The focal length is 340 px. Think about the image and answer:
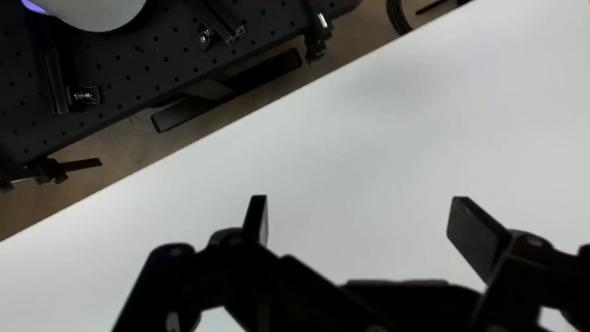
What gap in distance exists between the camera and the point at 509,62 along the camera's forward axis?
58.3 cm

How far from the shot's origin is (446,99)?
58.9 cm

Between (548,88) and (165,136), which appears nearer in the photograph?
(548,88)

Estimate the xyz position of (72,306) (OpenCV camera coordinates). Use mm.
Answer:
(-417, 257, 627)

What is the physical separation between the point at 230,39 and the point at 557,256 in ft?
1.439

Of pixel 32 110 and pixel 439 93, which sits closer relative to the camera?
pixel 32 110

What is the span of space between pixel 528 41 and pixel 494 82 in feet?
0.285

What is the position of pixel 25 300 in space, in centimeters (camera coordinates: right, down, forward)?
(-50.1, 24.5, 62.3)

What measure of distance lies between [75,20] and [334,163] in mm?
425

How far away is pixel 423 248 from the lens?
0.625 m

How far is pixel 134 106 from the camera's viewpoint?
487mm

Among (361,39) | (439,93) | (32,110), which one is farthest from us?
(361,39)

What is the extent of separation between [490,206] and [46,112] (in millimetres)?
739

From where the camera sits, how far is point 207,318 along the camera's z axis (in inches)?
24.97

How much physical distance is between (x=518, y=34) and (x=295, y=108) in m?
0.400

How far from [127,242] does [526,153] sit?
0.736m

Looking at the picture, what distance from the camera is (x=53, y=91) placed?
463 millimetres

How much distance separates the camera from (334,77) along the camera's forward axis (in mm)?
579

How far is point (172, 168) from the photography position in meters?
0.596

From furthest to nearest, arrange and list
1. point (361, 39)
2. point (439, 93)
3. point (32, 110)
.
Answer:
point (361, 39), point (439, 93), point (32, 110)

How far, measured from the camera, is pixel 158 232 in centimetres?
61.1

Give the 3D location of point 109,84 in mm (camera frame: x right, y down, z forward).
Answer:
(-268, -118, 481)

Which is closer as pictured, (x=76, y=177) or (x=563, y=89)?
(x=563, y=89)
